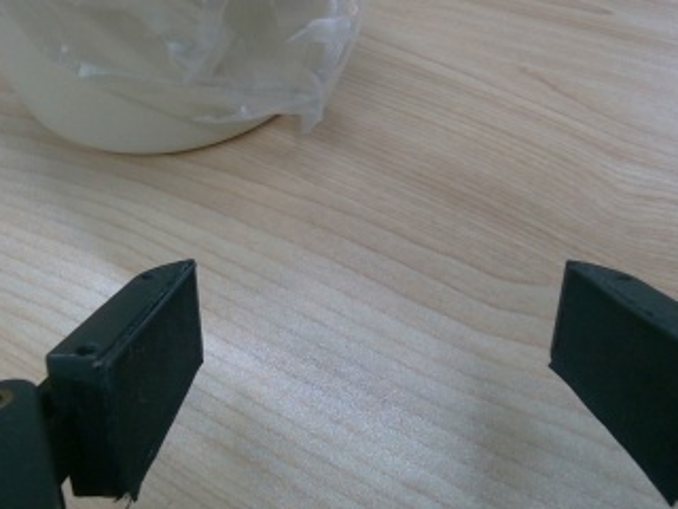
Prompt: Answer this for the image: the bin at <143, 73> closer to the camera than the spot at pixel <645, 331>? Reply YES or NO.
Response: NO

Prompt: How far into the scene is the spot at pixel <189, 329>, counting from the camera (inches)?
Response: 3.5 inches

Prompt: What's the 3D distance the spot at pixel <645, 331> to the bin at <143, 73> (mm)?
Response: 134 millimeters

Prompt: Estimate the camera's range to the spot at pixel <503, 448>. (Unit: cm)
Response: 11.5 centimeters

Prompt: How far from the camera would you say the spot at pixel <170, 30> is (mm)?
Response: 117 millimeters

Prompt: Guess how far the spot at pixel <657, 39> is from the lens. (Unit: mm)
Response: 197 millimeters

